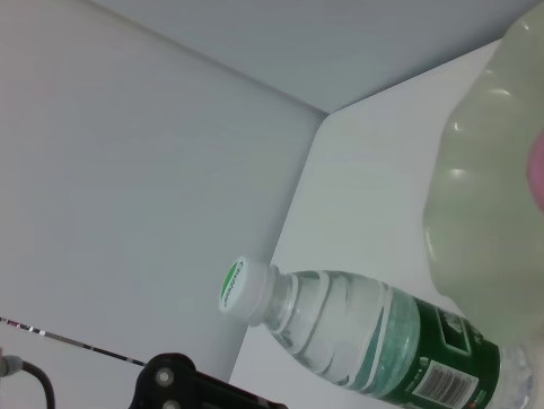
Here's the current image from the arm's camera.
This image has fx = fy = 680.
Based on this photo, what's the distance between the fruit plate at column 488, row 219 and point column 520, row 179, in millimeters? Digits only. 34
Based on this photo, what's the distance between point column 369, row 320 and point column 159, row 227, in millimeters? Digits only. 475
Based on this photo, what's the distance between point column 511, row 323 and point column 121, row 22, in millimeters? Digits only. 570
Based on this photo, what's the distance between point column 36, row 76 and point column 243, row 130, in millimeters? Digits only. 239
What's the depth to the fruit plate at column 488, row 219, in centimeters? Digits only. 42.7
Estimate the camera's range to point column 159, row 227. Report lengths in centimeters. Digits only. 78.7
